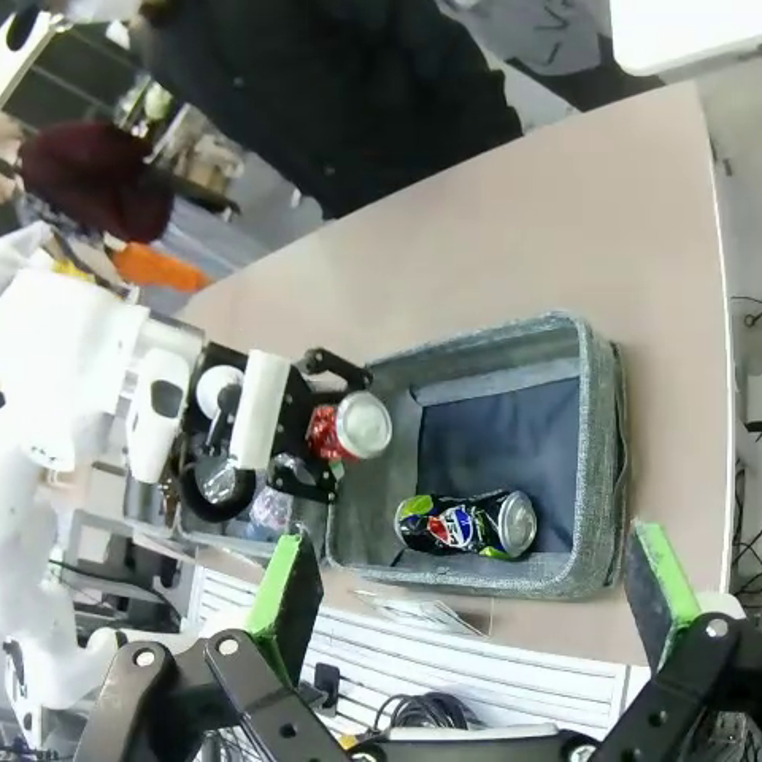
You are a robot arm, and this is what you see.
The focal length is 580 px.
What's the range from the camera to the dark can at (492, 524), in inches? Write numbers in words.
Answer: Nineteen inches.
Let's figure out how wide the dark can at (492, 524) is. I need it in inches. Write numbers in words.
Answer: Two inches.
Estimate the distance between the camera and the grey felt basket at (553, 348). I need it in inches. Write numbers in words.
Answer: Twenty inches.
